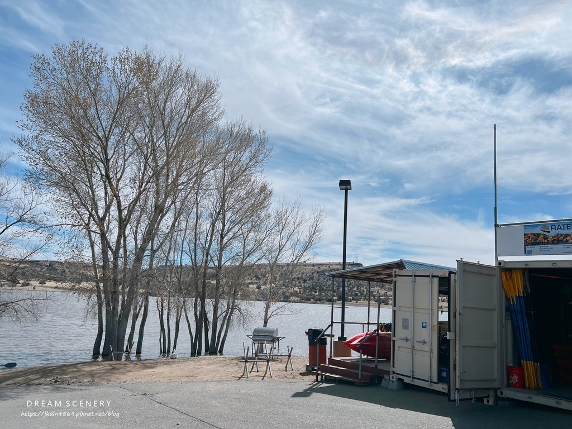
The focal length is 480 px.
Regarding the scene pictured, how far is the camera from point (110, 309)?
809 inches

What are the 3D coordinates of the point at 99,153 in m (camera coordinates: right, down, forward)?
(-7.56, -2.45, 19.56)

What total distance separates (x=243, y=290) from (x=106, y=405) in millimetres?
20870

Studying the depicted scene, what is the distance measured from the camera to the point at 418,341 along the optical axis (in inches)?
408

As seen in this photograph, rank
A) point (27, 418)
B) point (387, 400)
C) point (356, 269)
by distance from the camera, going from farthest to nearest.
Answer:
1. point (356, 269)
2. point (387, 400)
3. point (27, 418)

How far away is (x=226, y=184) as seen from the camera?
91.2 feet

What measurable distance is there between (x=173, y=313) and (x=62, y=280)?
19830 millimetres

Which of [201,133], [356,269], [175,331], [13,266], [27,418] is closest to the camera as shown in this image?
[27,418]

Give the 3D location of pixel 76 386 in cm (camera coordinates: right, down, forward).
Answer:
(-531, 436, 1223)

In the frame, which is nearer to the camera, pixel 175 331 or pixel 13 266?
pixel 13 266

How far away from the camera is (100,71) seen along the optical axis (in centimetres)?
1930

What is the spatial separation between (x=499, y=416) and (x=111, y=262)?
15683mm

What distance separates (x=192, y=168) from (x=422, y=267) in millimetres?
12621

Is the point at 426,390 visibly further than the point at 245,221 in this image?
No

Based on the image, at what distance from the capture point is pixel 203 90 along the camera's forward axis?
22.2 m

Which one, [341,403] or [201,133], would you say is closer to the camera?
[341,403]

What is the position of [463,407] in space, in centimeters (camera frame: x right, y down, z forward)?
(339, 368, 921)

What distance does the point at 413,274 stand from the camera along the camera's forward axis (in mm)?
10633

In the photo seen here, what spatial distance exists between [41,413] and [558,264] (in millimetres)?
9444

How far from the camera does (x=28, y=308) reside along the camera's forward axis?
19.3 meters

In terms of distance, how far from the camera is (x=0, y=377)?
14898 millimetres

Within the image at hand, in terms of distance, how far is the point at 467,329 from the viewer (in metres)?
8.98

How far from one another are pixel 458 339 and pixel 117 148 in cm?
1597
